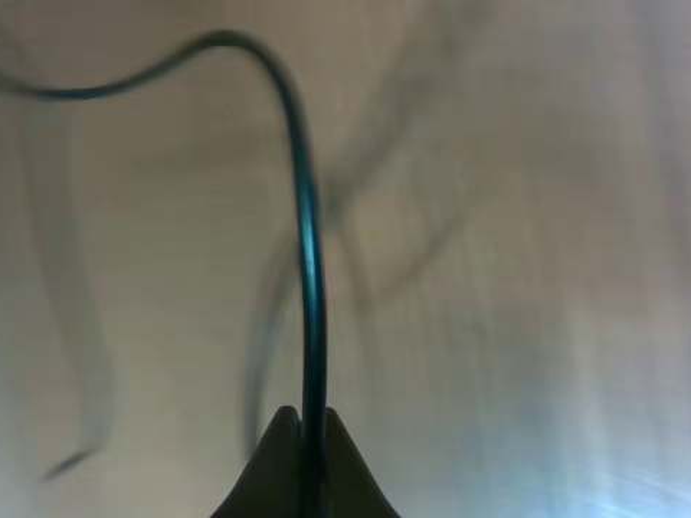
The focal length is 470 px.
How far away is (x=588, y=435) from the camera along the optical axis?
0.115 meters

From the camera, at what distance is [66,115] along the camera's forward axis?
0.886ft

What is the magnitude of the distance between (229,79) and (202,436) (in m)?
0.170

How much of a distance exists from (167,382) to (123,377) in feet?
0.188

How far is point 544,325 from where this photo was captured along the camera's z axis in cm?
11.7

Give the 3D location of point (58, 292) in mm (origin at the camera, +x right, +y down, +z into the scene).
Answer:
(-214, 25, 332)

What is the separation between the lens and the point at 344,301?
15.6 cm

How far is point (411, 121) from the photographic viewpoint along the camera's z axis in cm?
13.0

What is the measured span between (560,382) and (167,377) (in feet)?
0.644

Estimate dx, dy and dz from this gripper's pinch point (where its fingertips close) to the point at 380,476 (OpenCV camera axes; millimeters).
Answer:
(19, 39, 65)

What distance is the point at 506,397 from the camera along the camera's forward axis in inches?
4.98

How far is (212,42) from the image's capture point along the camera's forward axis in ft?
0.574

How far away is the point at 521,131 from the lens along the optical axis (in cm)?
11.3

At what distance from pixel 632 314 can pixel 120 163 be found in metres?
0.232

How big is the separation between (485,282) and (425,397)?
0.042 metres

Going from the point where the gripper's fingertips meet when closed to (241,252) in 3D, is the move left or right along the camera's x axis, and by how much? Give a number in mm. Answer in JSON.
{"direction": "left", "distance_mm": 35}

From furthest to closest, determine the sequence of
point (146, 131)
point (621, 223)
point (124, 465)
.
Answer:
point (124, 465) → point (146, 131) → point (621, 223)

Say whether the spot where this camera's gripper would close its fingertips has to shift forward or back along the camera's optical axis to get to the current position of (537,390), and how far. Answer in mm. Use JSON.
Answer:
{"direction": "forward", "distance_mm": 26}

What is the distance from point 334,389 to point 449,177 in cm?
8.4

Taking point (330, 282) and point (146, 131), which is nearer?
point (330, 282)

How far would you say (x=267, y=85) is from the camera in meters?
0.161

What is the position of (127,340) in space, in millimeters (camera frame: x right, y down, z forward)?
(-130, 48, 268)

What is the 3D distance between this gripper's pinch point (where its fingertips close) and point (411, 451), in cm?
6.7

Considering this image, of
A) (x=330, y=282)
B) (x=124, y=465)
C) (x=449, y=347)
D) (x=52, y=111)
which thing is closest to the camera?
(x=449, y=347)

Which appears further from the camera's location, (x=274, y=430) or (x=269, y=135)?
(x=269, y=135)

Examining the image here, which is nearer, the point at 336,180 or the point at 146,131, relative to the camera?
the point at 336,180

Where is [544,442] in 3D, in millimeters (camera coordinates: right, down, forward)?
(50, 47, 122)
